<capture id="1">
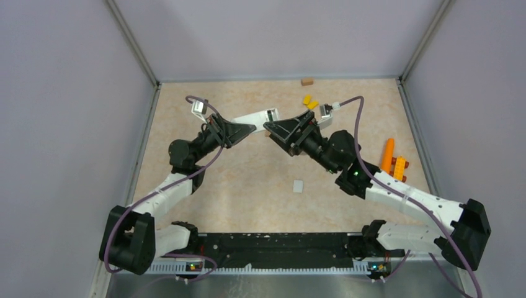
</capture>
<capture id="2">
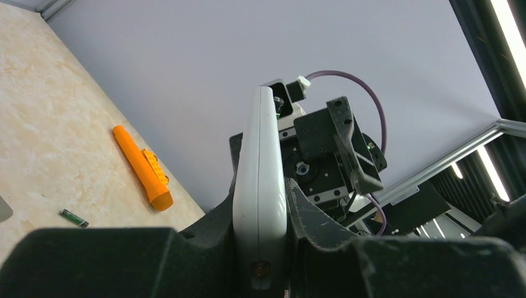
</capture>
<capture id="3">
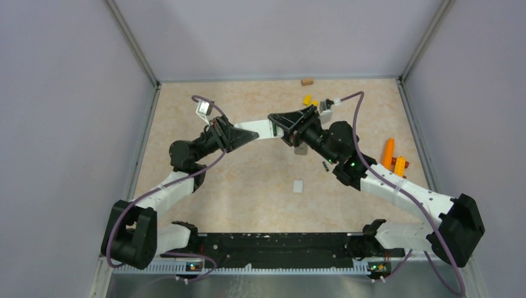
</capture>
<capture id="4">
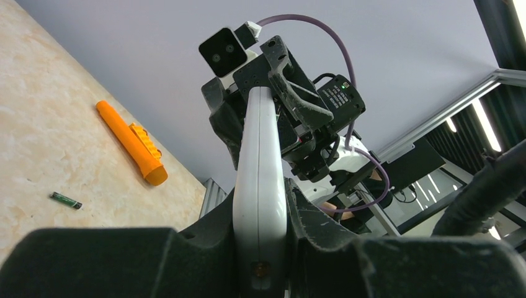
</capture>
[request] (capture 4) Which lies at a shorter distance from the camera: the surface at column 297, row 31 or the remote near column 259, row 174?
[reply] Of the surface at column 297, row 31 and the remote near column 259, row 174, the one in front from the camera's view is the remote near column 259, row 174.
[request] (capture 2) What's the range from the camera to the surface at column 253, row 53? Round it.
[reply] The surface at column 253, row 53 sits 77 centimeters from the camera.
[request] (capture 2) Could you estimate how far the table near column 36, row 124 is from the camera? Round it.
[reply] The distance from the camera to the table near column 36, row 124 is 47 centimeters.
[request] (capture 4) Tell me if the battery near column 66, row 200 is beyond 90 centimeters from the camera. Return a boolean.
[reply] false
